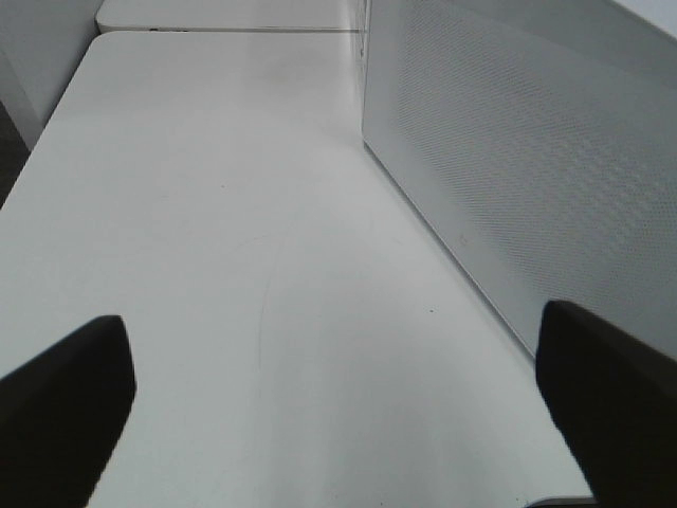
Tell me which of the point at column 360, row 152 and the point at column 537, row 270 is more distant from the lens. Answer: point at column 360, row 152
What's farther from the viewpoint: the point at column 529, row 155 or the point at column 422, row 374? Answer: point at column 422, row 374
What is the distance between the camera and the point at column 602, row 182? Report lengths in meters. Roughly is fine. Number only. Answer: 0.27
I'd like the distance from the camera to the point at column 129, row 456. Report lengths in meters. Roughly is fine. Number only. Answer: 0.35
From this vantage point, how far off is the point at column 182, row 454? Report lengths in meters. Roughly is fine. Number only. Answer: 0.35
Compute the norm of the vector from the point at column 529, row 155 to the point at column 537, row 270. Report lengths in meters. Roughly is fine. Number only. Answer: 0.08
